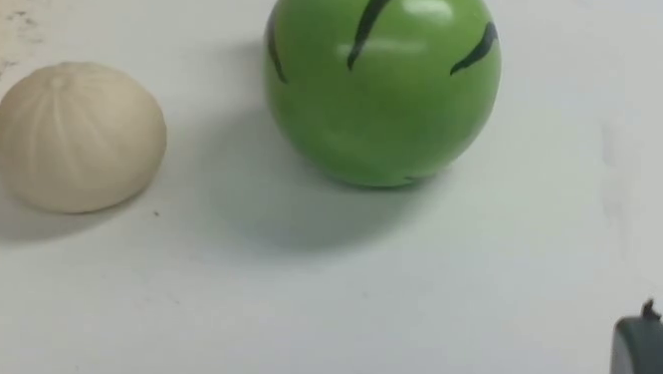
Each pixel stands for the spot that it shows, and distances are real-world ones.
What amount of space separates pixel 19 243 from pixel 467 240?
0.139 meters

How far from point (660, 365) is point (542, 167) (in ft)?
0.706

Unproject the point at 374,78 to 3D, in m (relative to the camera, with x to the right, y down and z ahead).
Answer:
(0.012, -0.030, 0.251)

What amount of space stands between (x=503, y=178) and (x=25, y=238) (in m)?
0.155

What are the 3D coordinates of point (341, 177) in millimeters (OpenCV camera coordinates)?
(3, -3, 287)

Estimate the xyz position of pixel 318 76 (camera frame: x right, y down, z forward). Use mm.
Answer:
(-4, -31, 256)

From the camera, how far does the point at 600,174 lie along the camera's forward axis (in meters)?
0.303

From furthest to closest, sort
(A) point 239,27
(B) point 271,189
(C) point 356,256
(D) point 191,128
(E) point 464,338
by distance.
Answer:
(A) point 239,27 → (D) point 191,128 → (B) point 271,189 → (C) point 356,256 → (E) point 464,338

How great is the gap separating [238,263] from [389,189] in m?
0.057

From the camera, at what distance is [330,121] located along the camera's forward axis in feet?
0.858

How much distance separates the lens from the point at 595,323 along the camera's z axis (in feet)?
0.850

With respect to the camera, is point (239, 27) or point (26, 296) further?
point (239, 27)

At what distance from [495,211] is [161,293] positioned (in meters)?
0.108

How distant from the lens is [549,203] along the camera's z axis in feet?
0.962

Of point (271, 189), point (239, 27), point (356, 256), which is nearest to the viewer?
point (356, 256)

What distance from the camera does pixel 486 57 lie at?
0.868ft

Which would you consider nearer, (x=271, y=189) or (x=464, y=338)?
(x=464, y=338)

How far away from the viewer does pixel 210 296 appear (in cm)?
27.0

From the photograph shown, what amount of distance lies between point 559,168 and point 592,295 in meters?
0.055

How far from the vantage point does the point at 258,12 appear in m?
0.375

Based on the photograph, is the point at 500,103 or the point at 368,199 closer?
the point at 368,199

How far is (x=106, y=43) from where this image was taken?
36.1cm

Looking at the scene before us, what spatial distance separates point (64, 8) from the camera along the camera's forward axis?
37.9cm
